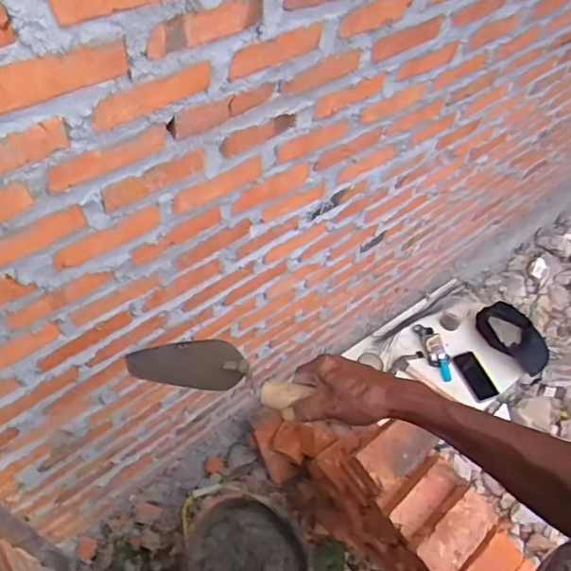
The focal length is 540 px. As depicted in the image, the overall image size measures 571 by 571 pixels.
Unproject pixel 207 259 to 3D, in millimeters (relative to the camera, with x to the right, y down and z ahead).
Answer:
(-126, -42, 880)

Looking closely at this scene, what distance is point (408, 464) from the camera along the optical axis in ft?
3.209

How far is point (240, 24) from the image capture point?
61.5cm

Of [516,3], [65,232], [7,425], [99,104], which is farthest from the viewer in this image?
[516,3]

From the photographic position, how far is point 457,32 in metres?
0.898

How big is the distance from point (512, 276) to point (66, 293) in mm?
1538

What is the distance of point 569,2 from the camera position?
1.063 m

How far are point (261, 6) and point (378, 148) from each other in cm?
43.7

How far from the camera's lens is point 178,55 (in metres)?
0.590

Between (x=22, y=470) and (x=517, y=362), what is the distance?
1.281m

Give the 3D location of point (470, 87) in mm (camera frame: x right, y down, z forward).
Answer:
(355, -381, 1044)

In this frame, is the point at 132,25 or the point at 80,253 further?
the point at 80,253

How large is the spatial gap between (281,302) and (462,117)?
53.3cm

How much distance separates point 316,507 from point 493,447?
0.829 m

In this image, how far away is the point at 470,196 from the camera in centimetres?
144.9

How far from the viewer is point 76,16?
0.502 meters

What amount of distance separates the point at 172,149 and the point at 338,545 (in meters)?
1.043

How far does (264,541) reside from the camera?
1.175m

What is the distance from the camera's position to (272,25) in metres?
0.648

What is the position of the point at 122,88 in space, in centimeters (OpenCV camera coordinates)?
(-17.2, -20.8, 57.3)

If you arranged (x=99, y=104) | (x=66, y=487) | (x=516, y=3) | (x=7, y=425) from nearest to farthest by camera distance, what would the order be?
(x=99, y=104) → (x=7, y=425) → (x=516, y=3) → (x=66, y=487)

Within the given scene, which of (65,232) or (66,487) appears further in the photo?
(66,487)

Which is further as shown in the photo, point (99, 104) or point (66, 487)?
point (66, 487)
